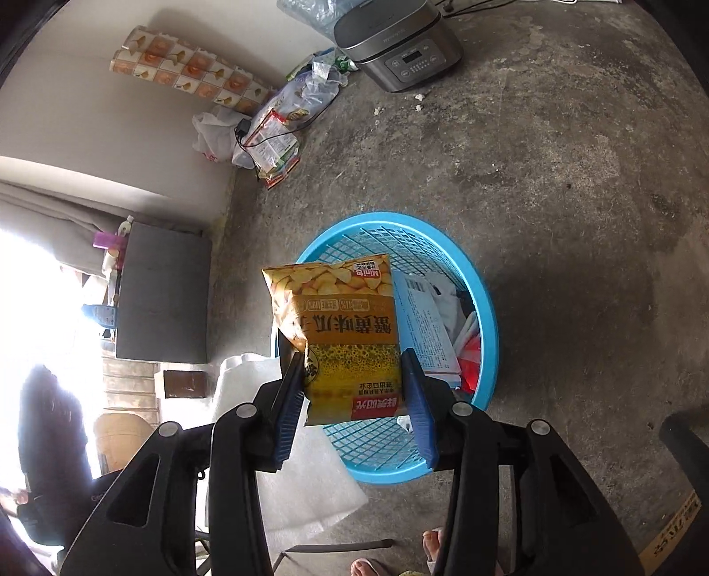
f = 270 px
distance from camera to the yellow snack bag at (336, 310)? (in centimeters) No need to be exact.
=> 12 cm, roughly.
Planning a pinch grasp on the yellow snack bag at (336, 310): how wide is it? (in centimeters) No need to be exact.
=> Looks like 5 cm.
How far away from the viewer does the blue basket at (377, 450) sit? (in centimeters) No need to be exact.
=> The depth is 24 cm.
